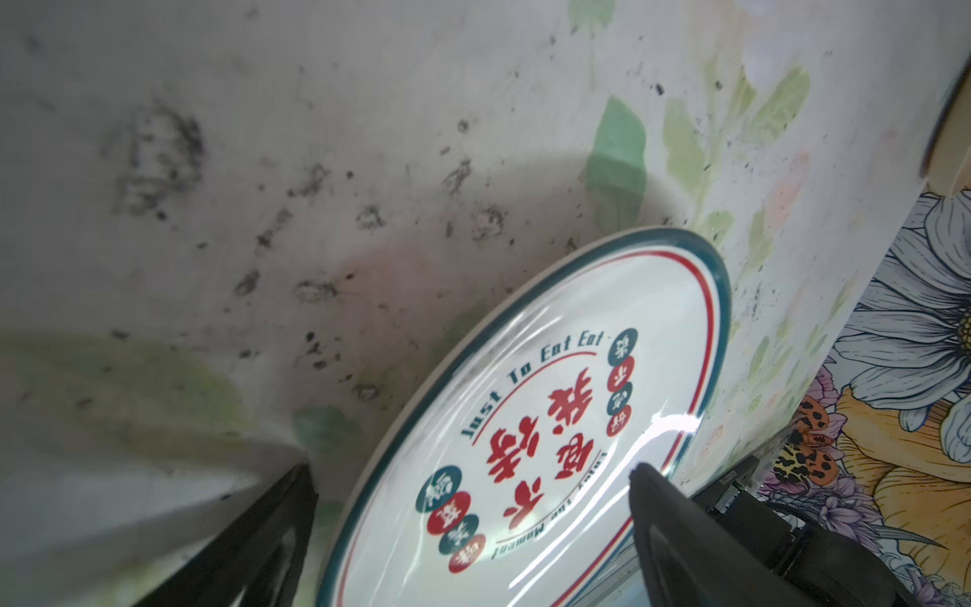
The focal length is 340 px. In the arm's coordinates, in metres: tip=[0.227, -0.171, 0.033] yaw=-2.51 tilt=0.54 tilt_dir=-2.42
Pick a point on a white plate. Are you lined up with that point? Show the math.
White plate: at (487, 515)
Going straight down, the gripper lands at: (440, 441)
Error right in the image ≈ 0.022 m
Error up in the image ≈ -0.053 m
Image right, in the arm's axes = (cos(yaw), sin(yaw)) = (cos(-2.51), sin(-2.51)) = (-0.807, -0.590)
Image up, in the arm's axes = (-sin(yaw), cos(yaw)) = (0.590, -0.807)
Move = error right × image right + error up × image up = 0.022 × (-0.807, -0.590) + (-0.053) × (0.590, -0.807) = (-0.049, 0.030) m
Target = tip + move = (0.227, -0.171) + (-0.049, 0.030) = (0.178, -0.141) m
Length of the move = √((-0.049)² + 0.030²) = 0.057 m
Lined up (within 0.02 m)? 0.057 ≥ 0.02, so no
